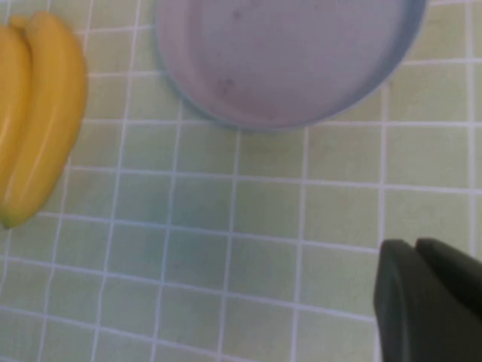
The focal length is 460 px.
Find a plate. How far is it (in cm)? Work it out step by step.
Position in the image: (261, 64)
Edge pixels: (165, 64), (398, 64)
Apparent span = 398 - 165 = 233 px
True span ~ 16.6 cm
Depth = focal length * true span / apparent span = 460 * 16.6 / 233 = 32.8 cm
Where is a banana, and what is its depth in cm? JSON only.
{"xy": [59, 77], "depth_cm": 35.4}
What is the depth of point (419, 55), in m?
0.29
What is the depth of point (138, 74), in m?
0.38
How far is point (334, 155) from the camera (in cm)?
30.1
